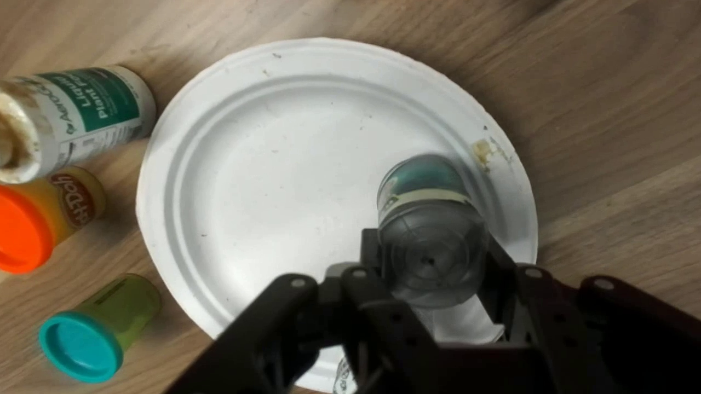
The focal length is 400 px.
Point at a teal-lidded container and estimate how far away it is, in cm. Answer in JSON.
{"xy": [88, 334], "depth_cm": 23.4}
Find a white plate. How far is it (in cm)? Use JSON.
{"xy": [288, 127], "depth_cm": 21.5}
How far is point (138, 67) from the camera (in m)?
0.22
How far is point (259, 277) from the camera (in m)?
0.26
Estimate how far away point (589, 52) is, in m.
0.18
